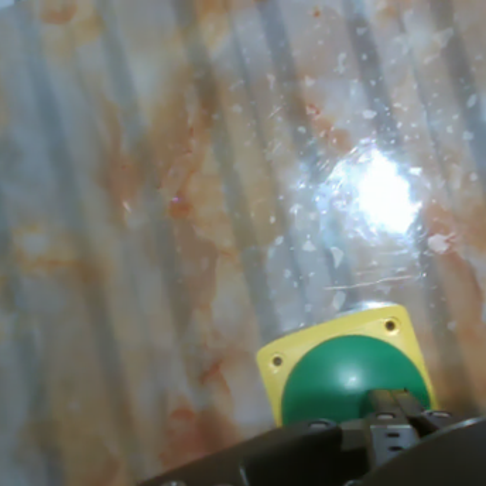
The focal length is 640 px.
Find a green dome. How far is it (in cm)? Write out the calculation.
Position in the image: (353, 365)
Edges: (284, 389), (414, 366)
Size in pixels = √((414 − 284)² + (389 − 366)²) = 132 px
True size ≈ 5.4 cm
Depth = focal length × true size / size in pixels = 640 × 5.4 / 132 = 26.2 cm
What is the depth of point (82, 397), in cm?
35.7
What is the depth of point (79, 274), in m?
0.36
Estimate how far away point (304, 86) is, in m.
0.35
